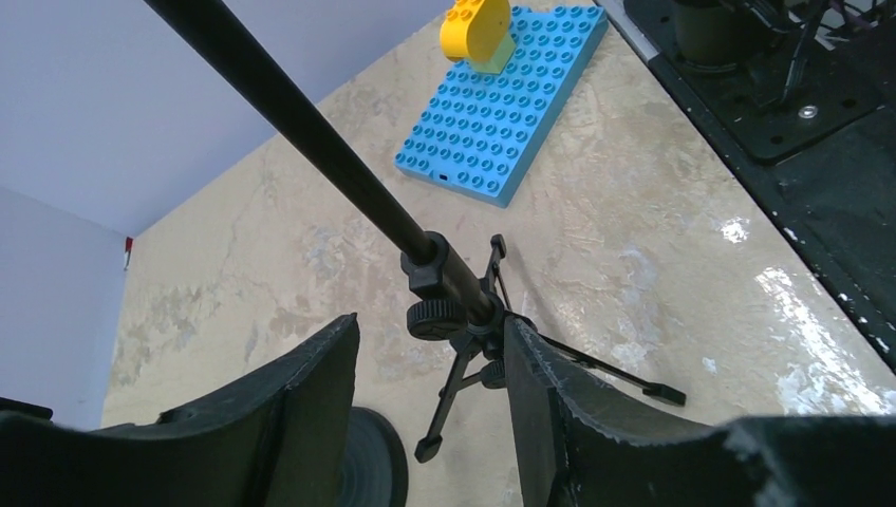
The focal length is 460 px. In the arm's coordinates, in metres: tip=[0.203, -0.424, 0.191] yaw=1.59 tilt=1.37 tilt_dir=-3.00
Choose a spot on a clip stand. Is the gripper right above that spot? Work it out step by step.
Clip stand: at (436, 316)
Where the gripper would land: (430, 331)
Gap right in the picture: about 0.005 m
Gap up in the picture: about 0.003 m
Picture right, in the arm's axes = (cos(yaw), sin(yaw)) = (cos(1.59), sin(1.59)) = (-0.019, 1.000)
Picture up, in the arm's axes = (-sin(yaw), cos(yaw)) = (-1.000, -0.019)
Move = gap right * picture right + gap up * picture up = 0.005 * (-0.019, 1.000) + 0.003 * (-1.000, -0.019) = (-0.003, 0.005) m
Target = tip + move = (0.203, -0.424) + (-0.003, 0.005) = (0.200, -0.419) m
Length of the move = sqrt((-0.003)^2 + 0.005^2) = 0.006 m
Lined up (within 0.02 m)? 0.006 < 0.02, so yes
